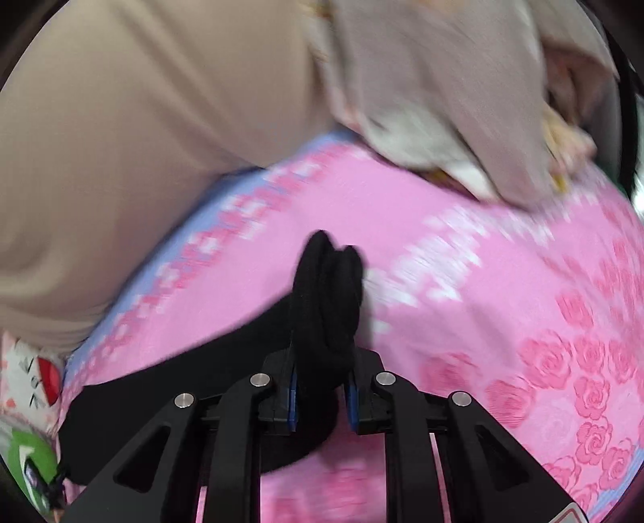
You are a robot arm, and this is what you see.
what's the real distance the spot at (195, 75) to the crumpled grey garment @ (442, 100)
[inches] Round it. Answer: 14 in
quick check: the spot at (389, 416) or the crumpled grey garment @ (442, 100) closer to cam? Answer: The spot at (389, 416)
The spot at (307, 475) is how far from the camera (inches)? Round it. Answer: 5 in
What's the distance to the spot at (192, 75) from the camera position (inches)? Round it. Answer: 10 in
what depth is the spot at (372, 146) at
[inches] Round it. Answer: 12 in
